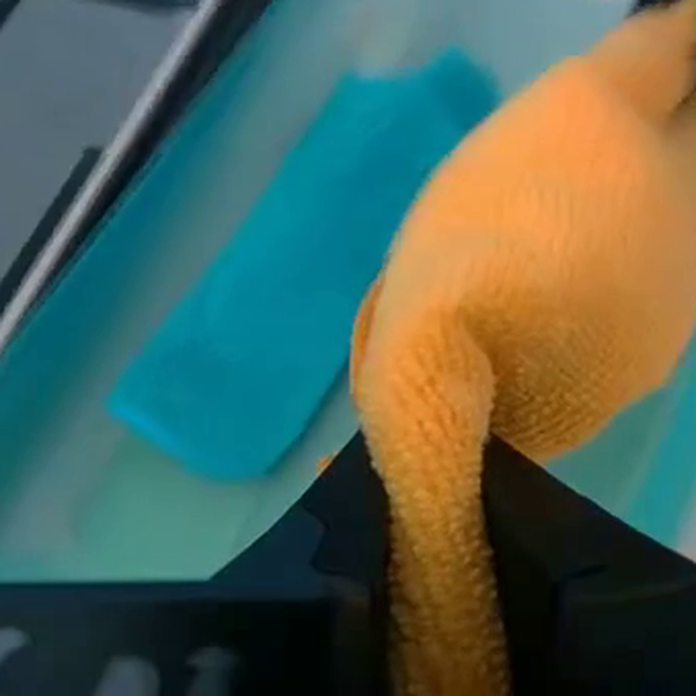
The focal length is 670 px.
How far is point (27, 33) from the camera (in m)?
1.108
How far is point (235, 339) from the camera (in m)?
0.232
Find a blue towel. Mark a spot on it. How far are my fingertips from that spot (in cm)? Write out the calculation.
Where the fingertips would meet: at (416, 450), depth ≈ 11.0 cm
Blue towel: at (276, 296), depth ≈ 23.4 cm
Ahead = object depth - fingertip depth = 23.4 - 11.0 = 12.4 cm
Right of the fingertips ≈ -3.8 cm
Down from the fingertips ≈ -3.2 cm
Total distance = √(ahead² + right² + down²) = √(12.4² + (-3.8)² + (-3.2)²) = 13.4 cm
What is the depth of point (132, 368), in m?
0.241
